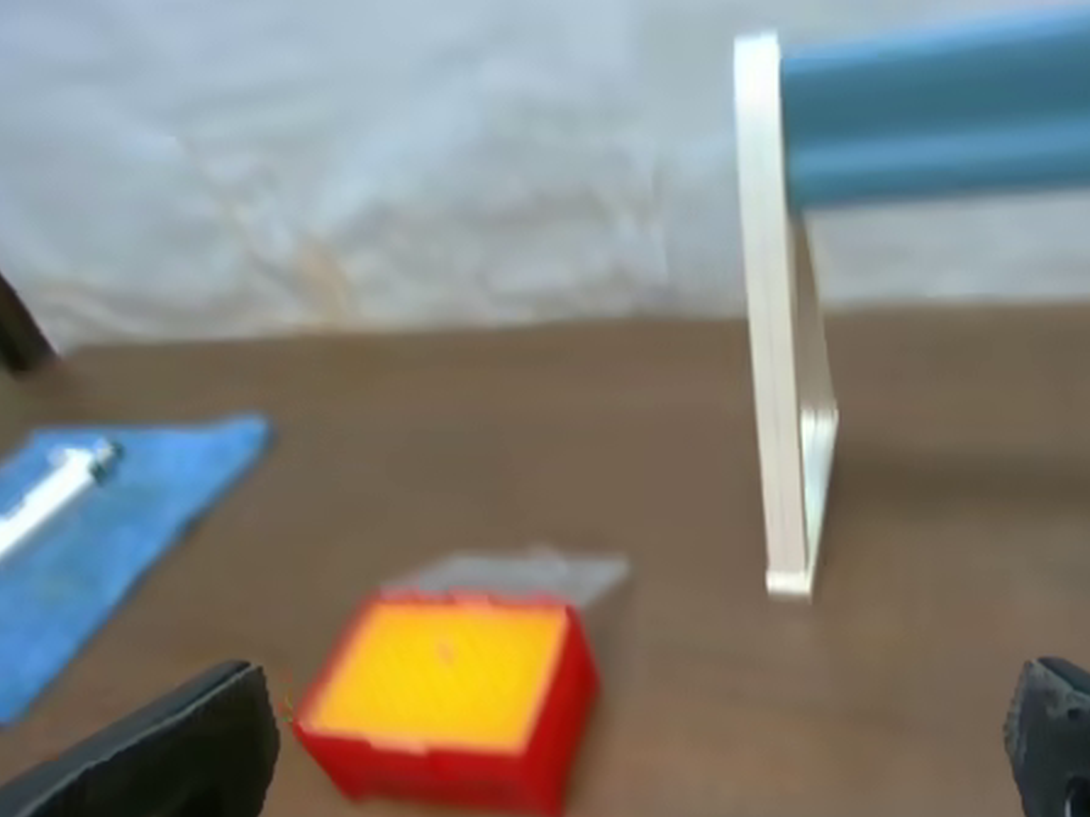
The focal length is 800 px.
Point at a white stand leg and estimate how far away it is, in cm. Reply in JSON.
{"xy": [798, 415], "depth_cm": 40.6}
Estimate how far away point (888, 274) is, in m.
0.680
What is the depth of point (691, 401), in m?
0.636
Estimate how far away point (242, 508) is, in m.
0.639
